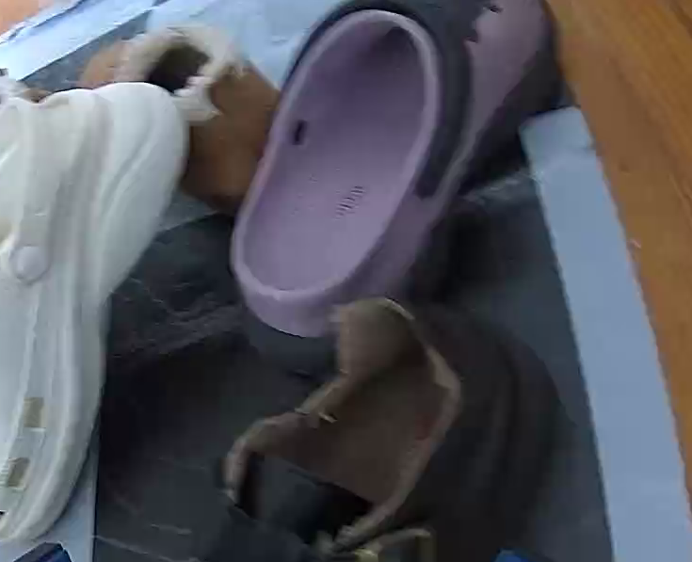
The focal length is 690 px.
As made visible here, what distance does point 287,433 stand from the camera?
0.797ft

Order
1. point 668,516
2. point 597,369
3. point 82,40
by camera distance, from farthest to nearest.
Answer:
point 82,40 > point 597,369 > point 668,516

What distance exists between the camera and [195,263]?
1.381ft

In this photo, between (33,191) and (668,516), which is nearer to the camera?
(668,516)

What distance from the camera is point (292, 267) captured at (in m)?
0.322

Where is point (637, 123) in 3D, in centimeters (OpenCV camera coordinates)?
(15.9, -8.9, 35.5)

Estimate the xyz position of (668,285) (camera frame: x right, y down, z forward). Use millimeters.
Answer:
(152, -2, 307)

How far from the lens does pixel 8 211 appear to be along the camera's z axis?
32.5cm

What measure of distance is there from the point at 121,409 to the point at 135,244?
0.103m

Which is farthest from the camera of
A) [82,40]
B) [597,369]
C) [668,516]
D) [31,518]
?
[82,40]

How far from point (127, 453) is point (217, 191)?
0.156 meters

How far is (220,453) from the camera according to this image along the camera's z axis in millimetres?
351

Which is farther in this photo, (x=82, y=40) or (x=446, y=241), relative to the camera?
(x=82, y=40)

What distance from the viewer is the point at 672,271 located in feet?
1.018

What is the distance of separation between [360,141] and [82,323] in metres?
0.168

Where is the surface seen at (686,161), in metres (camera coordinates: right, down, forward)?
(0.178, -0.067, 0.334)

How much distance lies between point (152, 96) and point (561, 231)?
218 millimetres

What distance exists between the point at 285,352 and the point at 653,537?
0.188 metres

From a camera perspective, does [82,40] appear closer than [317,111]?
No

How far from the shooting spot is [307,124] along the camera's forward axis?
0.351 m

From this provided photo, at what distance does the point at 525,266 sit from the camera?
340 mm

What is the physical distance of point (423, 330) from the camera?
0.785ft

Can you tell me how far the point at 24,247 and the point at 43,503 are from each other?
147 millimetres
